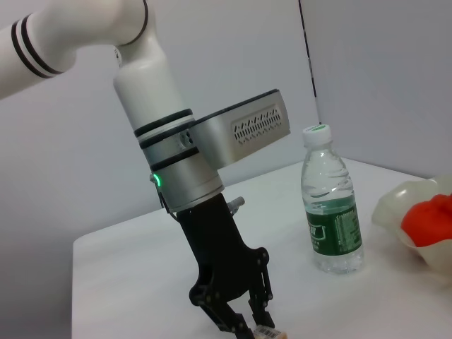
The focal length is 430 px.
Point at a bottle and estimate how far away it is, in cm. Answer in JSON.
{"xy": [332, 212], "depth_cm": 49.3}
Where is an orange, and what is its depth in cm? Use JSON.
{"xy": [426, 216], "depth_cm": 49.5}
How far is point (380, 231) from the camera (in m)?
0.603
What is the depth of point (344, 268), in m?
0.514
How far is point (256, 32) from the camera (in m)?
0.908
